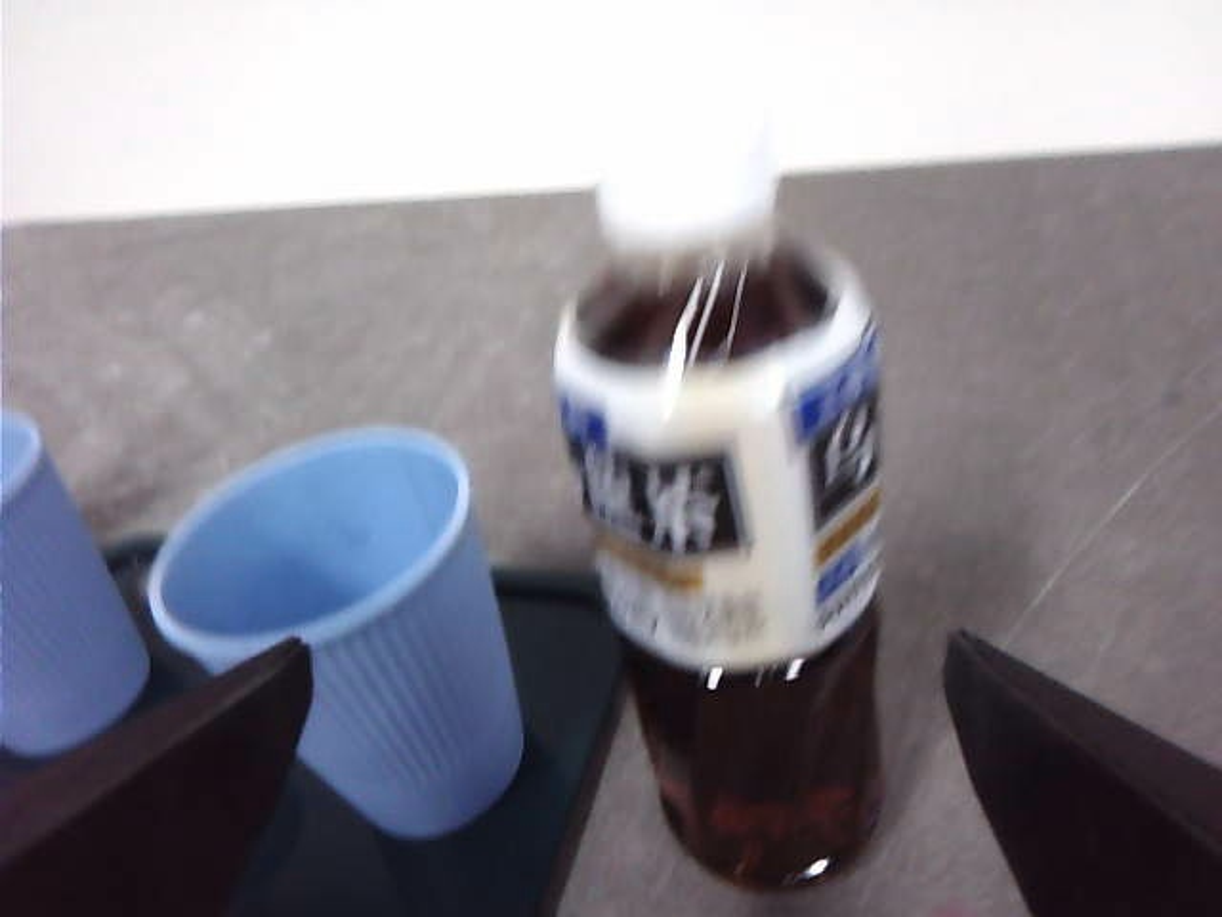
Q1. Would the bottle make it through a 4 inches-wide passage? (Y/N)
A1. Y

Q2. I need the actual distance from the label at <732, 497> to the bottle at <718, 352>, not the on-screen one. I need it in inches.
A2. 1.0 inches

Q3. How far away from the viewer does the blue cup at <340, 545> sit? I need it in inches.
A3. 10.2 inches

